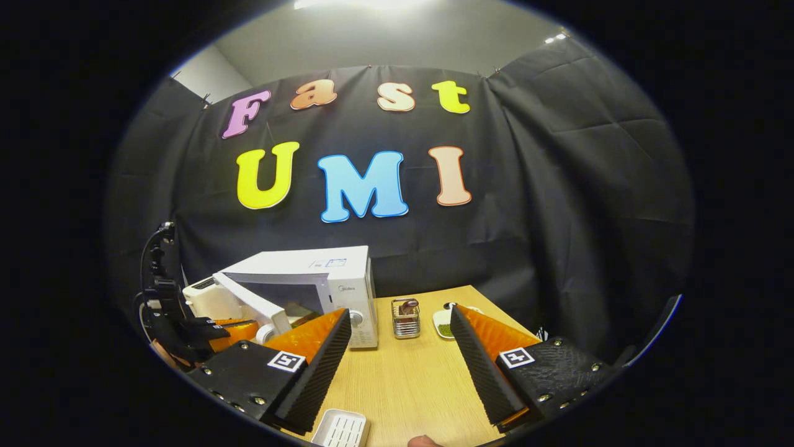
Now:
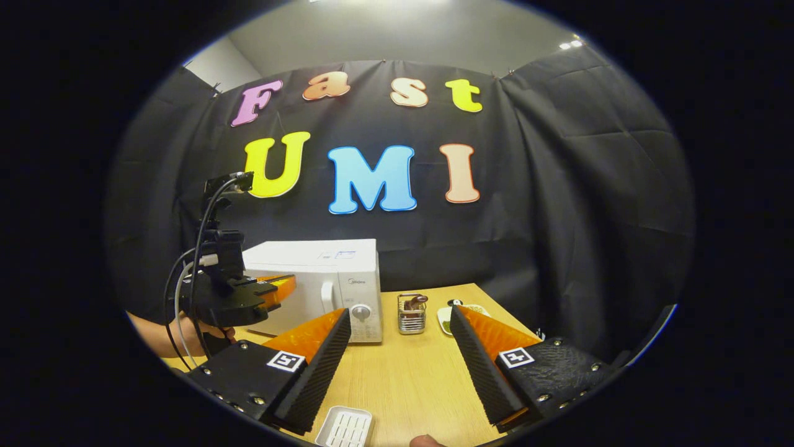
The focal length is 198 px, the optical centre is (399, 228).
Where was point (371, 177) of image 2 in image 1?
[361, 184]
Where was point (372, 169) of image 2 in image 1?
[362, 176]
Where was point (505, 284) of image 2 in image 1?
[502, 285]
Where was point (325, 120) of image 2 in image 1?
[313, 129]
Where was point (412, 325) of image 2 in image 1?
[407, 329]
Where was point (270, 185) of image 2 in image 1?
[263, 196]
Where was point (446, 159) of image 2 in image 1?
[436, 162]
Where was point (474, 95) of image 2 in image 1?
[461, 96]
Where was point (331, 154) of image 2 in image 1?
[321, 163]
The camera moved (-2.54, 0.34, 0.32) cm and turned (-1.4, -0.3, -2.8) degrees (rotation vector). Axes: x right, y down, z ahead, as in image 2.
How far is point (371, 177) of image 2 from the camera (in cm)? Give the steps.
In image 1: (361, 184)
Lens distortion: too large to triangulate
Depth by eye: about 75.7 cm
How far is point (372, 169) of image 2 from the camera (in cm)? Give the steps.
In image 1: (362, 176)
Lens distortion: too large to triangulate
Depth by eye: about 75.5 cm
